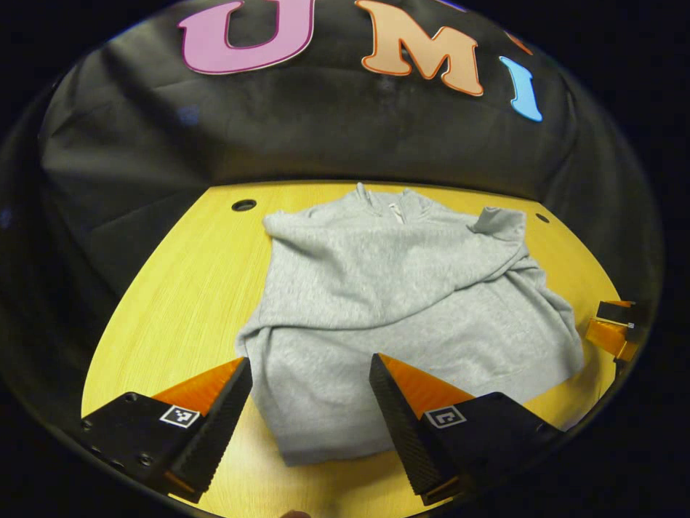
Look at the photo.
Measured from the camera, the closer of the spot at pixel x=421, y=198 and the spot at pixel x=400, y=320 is the spot at pixel x=400, y=320.
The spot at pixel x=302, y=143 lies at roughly 46 cm from the camera.
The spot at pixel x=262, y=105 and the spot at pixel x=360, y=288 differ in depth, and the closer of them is the spot at pixel x=360, y=288.
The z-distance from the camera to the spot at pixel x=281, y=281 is 26 cm.
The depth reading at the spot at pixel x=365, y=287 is 24 cm.
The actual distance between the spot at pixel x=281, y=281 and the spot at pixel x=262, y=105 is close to 43 cm.
